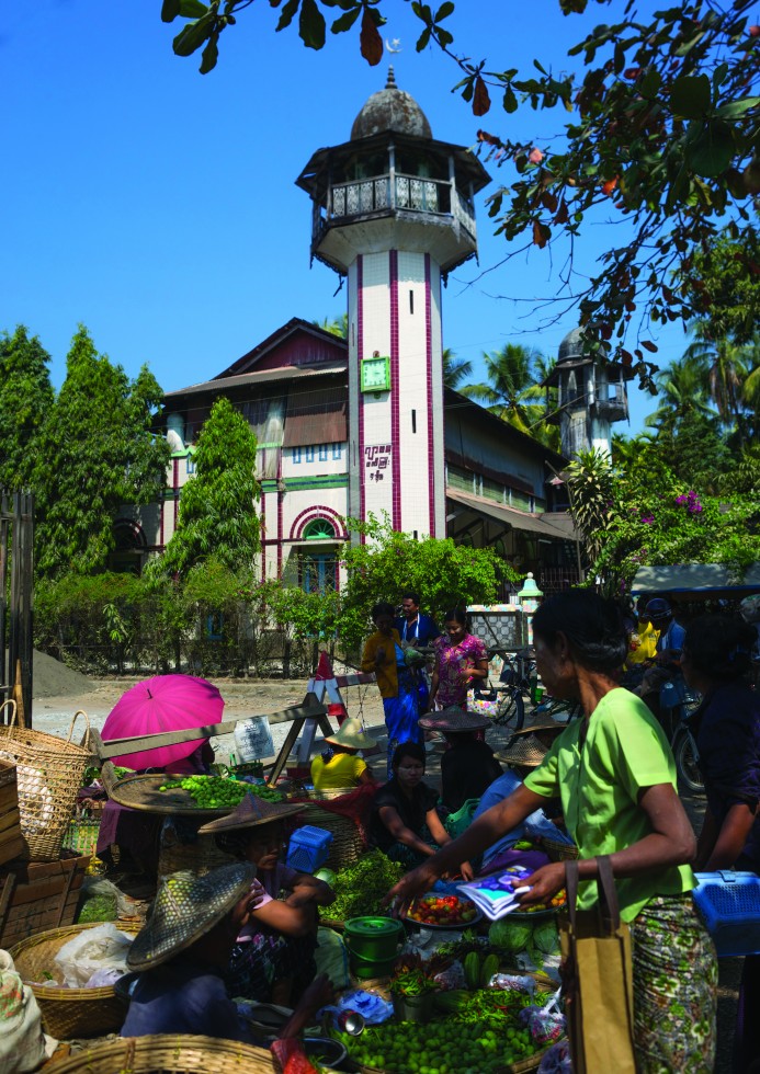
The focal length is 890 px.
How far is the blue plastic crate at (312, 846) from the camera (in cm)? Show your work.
Opposite edges: (315, 826), (302, 873)
Physical size ≈ 30.3 cm
Size in the image = √((315 - 302)² + (873 - 826)²) = 49 px
Distance from the camera = focal length · physical size / size in the image = 890 · 30.3 / 49 = 550.3 cm
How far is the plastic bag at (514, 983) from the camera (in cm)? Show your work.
Opposite edges: (490, 977), (535, 987)
Physical size ≈ 21.5 cm
Size in the image = √((535 - 490)² + (987 - 977)²) = 46 px
Distance from the camera = focal length · physical size / size in the image = 890 · 21.5 / 46 = 416.0 cm
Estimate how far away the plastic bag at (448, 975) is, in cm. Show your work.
Opposite edges: (433, 977), (464, 977)
Physical size ≈ 14.9 cm
Size in the image = 464 - 433 = 31 px
Distance from the camera = focal length · physical size / size in the image = 890 · 14.9 / 31 = 427.8 cm
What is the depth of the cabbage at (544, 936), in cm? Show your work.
Opposite edges: (548, 921), (548, 954)
Physical size ≈ 16.8 cm
Size in the image = 954 - 921 = 33 px
Distance from the camera = focal length · physical size / size in the image = 890 · 16.8 / 33 = 453.1 cm
